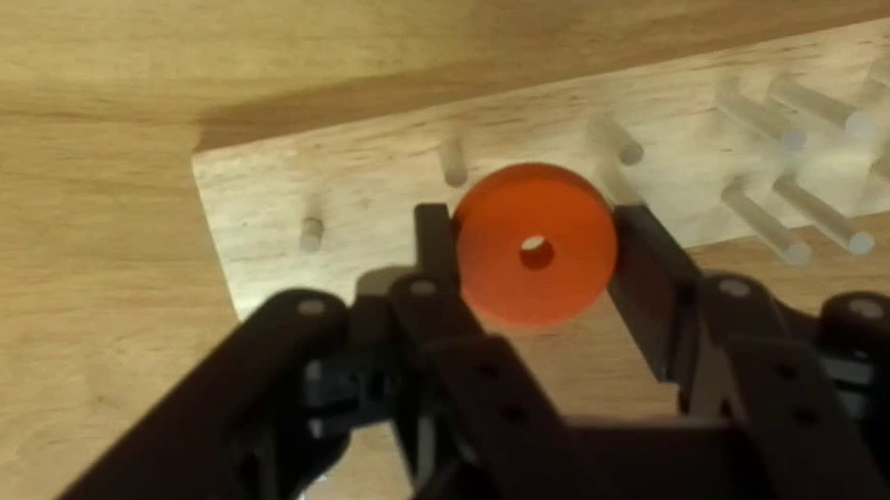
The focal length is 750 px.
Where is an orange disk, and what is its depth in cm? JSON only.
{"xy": [539, 209], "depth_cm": 15.7}
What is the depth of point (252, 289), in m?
0.210
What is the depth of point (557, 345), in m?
0.229
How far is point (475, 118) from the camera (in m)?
0.195
